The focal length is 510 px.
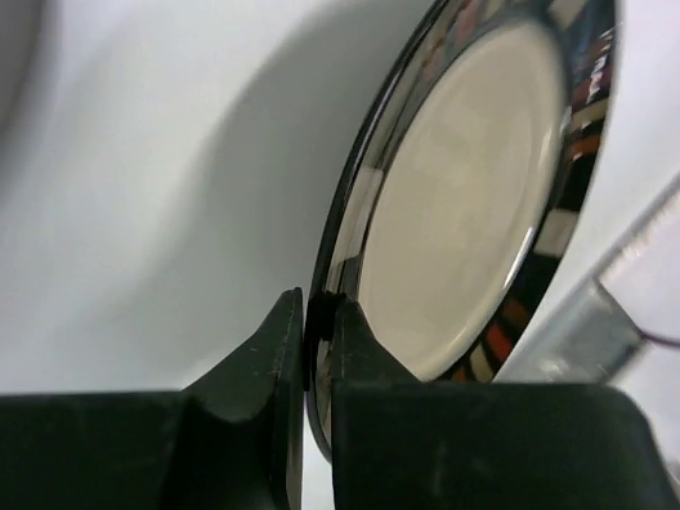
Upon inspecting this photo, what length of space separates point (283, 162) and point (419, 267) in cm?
6.9

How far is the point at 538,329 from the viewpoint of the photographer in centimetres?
33.4

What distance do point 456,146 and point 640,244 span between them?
0.240m

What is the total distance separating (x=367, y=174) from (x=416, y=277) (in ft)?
0.205

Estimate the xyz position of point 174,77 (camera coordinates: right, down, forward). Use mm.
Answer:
(-56, -60, 169)

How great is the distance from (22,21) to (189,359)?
14.5 cm

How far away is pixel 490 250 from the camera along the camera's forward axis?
0.203m

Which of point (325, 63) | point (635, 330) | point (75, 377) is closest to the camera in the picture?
point (325, 63)

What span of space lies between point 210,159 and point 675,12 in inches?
9.46

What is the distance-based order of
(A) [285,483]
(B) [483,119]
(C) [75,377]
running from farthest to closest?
(C) [75,377], (B) [483,119], (A) [285,483]

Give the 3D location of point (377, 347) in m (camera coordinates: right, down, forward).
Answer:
(0.008, 0.019, 0.103)

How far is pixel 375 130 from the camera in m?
0.118

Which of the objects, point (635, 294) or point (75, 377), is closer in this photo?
point (75, 377)

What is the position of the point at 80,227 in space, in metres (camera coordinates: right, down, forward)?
(-0.093, -0.010, 0.181)

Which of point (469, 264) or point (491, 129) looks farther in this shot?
point (469, 264)

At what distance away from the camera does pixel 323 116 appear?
0.198 m

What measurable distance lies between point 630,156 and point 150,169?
260mm

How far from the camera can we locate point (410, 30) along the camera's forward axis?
7.64 inches

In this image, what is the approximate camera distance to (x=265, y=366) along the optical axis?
0.304ft

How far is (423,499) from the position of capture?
3.0 cm

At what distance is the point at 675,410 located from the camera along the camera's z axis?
49.5 centimetres

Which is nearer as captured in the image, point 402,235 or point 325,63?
point 402,235

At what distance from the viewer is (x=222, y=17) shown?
0.166m
